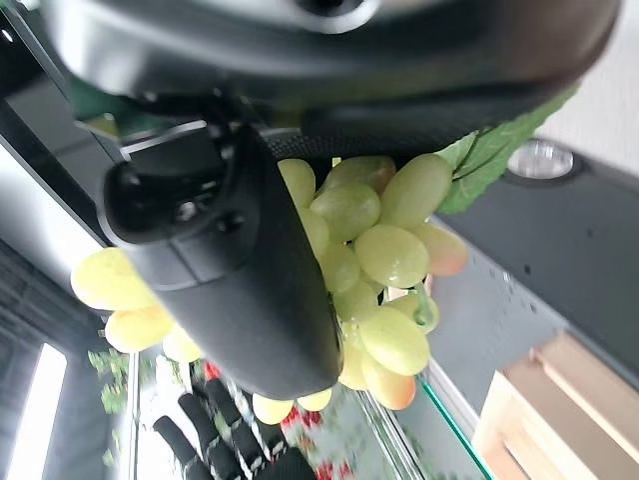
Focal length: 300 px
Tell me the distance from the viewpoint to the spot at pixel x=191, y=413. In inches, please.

10.9 in.

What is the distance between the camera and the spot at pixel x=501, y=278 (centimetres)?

52.2 cm.

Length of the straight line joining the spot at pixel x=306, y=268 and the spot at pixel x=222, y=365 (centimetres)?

3.3 cm.

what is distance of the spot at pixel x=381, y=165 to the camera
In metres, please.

0.104 m.

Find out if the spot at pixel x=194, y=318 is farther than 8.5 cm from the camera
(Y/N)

N.

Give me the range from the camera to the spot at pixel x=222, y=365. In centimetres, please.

7.6 cm.

